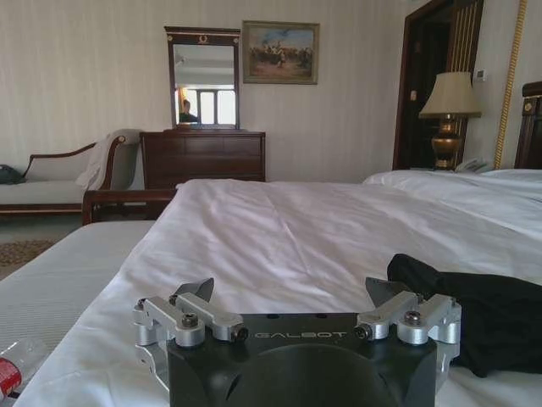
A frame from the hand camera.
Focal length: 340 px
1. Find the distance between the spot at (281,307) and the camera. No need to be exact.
Approx. 0.5 m
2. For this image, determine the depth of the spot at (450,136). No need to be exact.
Approx. 2.6 m
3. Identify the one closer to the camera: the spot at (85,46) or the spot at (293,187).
The spot at (293,187)
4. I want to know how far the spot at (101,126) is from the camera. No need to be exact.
Approx. 3.4 m
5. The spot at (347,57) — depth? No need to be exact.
Approx. 3.6 m
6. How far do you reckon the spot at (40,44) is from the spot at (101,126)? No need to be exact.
Approx. 0.9 m
